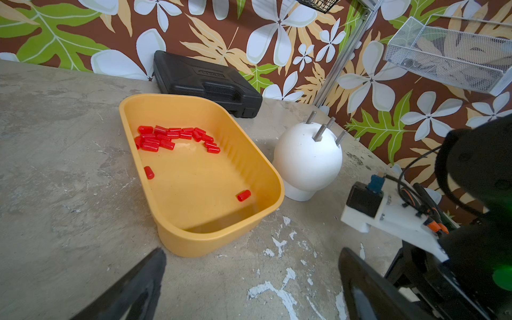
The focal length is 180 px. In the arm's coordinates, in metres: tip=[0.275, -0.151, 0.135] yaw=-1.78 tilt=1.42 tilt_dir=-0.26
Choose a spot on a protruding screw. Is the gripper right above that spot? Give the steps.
Protruding screw: pixel (317, 138)
Spot straight below the gripper: below the image
Offset right in the image ≈ 0.108 m
Offset up in the image ≈ 0.196 m
Image right, in the arm's axes = (cos(yaw), sin(yaw)) = (cos(-1.78), sin(-1.78)) = (-0.208, -0.978)
Image up, in the arm's axes = (-sin(yaw), cos(yaw)) = (0.978, -0.208)
Move = offset right * image right + offset up * image up = 0.108 * (-0.208, -0.978) + 0.196 * (0.978, -0.208) = (0.169, -0.146) m
Goal = tip + move = (0.275, -0.151) + (0.169, -0.146) = (0.444, -0.297) m
Length of the move = sqrt(0.169^2 + (-0.146)^2) = 0.223 m
Lined up (within 0.02 m)? 0.223 >= 0.02, so no
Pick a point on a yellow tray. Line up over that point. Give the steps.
Yellow tray: pixel (201, 217)
Spot straight below the gripper: below the image
Offset right in the image ≈ -0.030 m
Offset up in the image ≈ 0.100 m
Image right, in the arm's axes = (cos(yaw), sin(yaw)) = (cos(-1.78), sin(-1.78)) = (-0.208, -0.978)
Image up, in the arm's axes = (-sin(yaw), cos(yaw)) = (0.978, -0.208)
Move = offset right * image right + offset up * image up = -0.030 * (-0.208, -0.978) + 0.100 * (0.978, -0.208) = (0.104, 0.009) m
Goal = tip + move = (0.275, -0.151) + (0.104, 0.009) = (0.379, -0.142) m
Length of the move = sqrt(0.104^2 + 0.009^2) = 0.104 m
Lined up before the move (within 0.02 m)? 0.104 >= 0.02, so no
